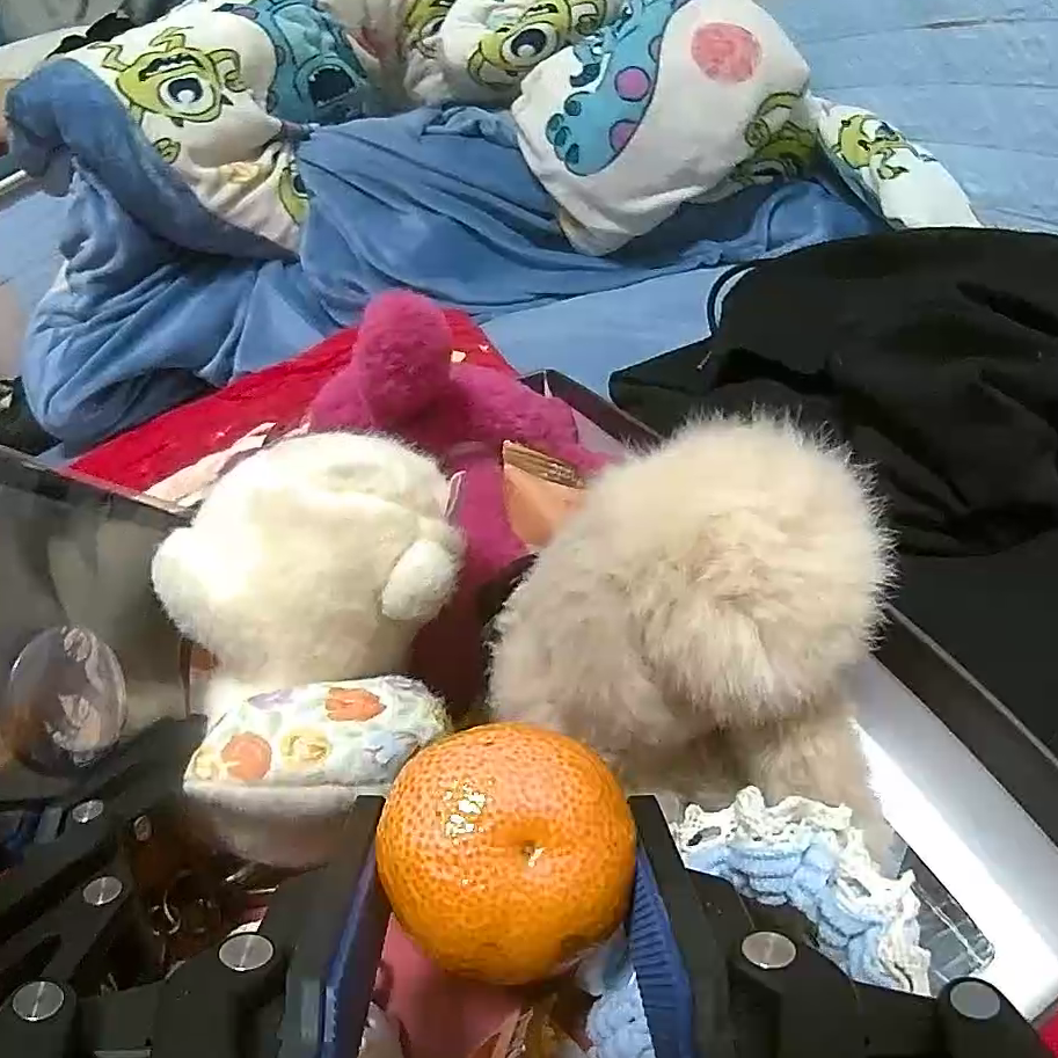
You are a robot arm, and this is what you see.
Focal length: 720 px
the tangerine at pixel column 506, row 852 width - 38 millimeters.
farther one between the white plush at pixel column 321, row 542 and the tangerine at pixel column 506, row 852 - The white plush.
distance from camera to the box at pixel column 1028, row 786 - 106 millimeters.
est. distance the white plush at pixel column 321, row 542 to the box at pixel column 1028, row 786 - 147 millimeters.
